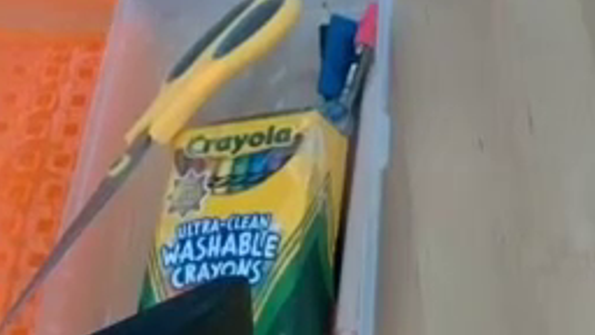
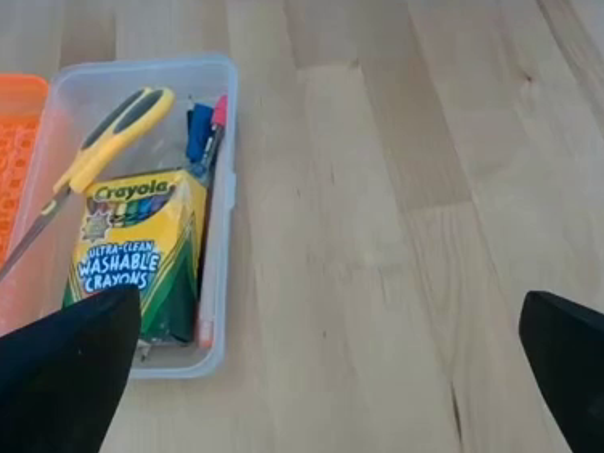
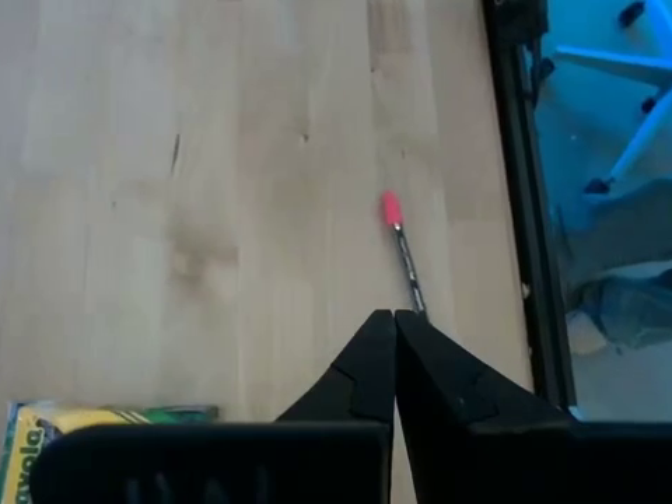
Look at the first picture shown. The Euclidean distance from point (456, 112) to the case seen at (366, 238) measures 81 millimeters.
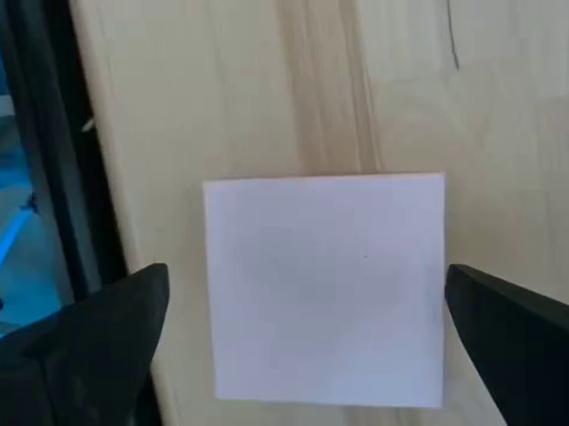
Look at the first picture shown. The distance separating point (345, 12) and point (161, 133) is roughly 113 millimeters.
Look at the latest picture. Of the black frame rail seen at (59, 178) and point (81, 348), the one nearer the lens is point (81, 348).
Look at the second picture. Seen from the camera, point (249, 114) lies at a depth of 375 millimeters.
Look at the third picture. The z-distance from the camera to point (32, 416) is 236 millimeters.
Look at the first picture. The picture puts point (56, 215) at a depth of 377 millimeters.
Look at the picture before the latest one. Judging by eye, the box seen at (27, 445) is 232 millimeters from the camera.
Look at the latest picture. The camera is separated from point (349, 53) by 119 millimeters.
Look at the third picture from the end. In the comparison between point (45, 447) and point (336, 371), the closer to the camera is point (45, 447).
